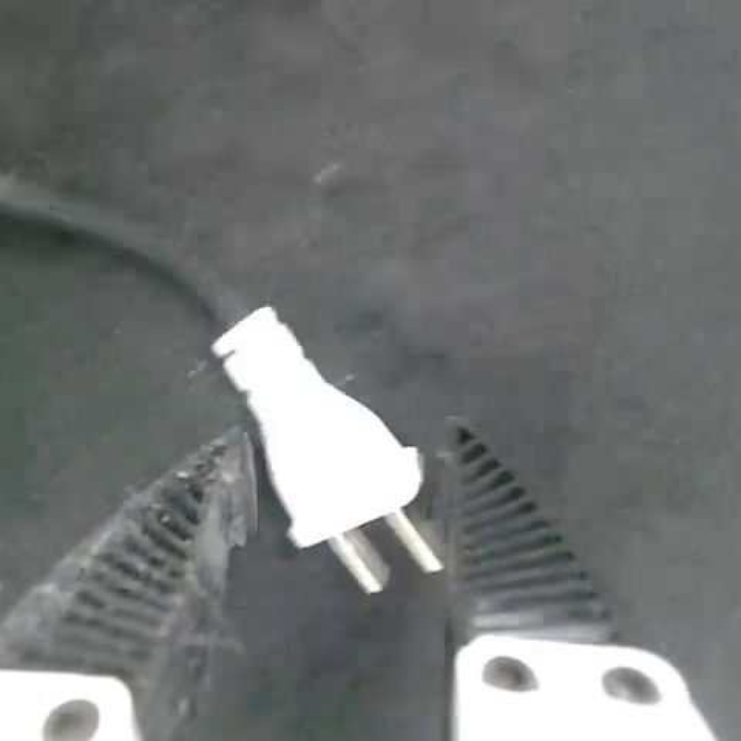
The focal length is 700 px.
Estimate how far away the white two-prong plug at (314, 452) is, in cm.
12.2
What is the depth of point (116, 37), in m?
0.110
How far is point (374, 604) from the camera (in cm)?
13.6
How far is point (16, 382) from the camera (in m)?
0.112
